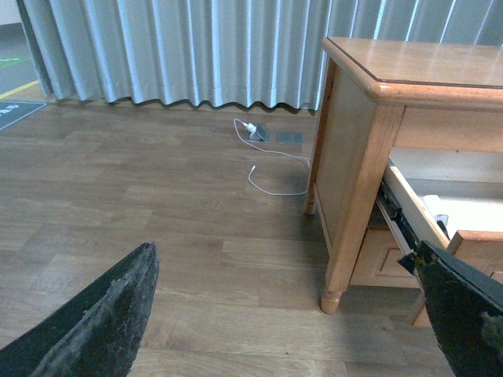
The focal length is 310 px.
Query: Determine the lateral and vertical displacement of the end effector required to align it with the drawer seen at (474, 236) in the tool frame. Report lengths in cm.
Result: It's 20.2 cm to the right and 11.2 cm down.
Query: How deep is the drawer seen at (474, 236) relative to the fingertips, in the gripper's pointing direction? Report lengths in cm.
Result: About 15.5 cm.
